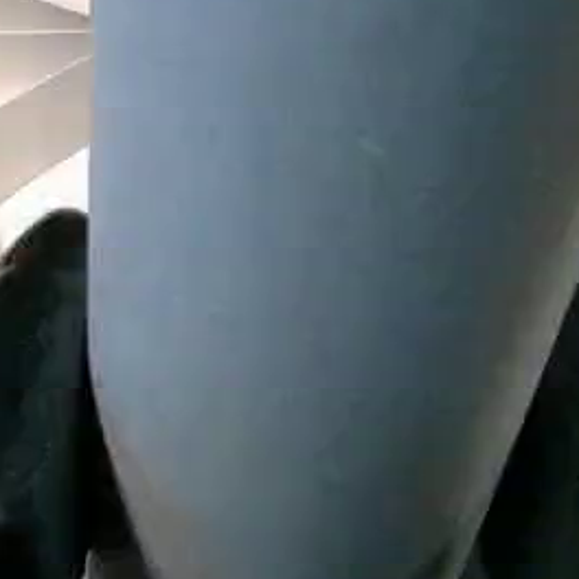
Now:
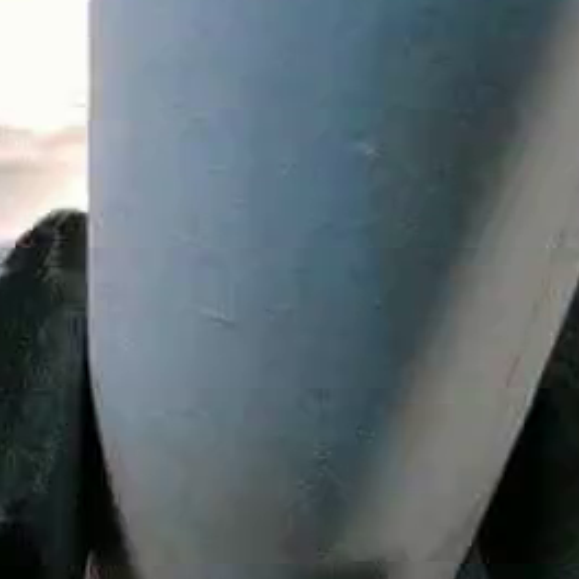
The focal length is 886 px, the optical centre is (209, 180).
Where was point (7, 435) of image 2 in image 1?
on the gripper
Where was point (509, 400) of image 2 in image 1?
on the gripper
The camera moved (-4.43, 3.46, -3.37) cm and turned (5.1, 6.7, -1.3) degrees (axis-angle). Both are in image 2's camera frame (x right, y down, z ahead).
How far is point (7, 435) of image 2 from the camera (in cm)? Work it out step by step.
Same point in image 1: it moves with the camera, so can't triangulate
Estimated depth ≈ 6.2 cm
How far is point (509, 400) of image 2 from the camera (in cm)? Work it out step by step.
Same point in image 1: it moves with the camera, so can't triangulate
Estimated depth ≈ 6.6 cm
